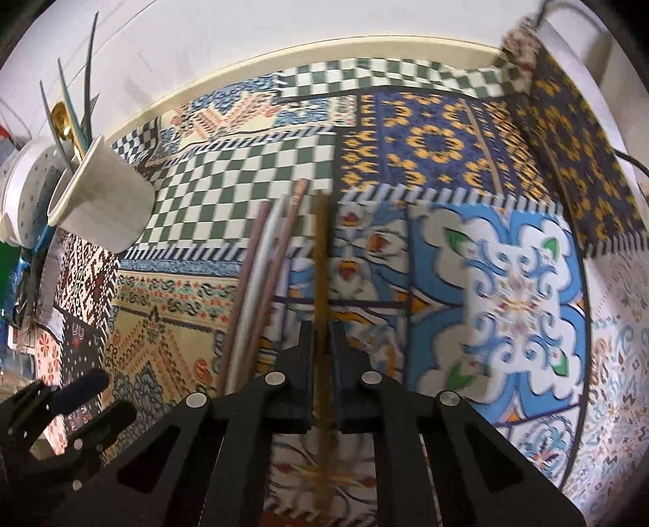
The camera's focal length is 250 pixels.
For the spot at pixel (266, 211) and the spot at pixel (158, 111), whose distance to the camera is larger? the spot at pixel (158, 111)
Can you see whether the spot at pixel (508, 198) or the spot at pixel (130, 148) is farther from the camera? the spot at pixel (130, 148)
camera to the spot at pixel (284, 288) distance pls ~14.1 cm
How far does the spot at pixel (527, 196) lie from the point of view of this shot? ~12.3 cm
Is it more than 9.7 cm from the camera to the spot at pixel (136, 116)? yes
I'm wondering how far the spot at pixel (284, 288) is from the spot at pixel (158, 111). ~30.3 cm
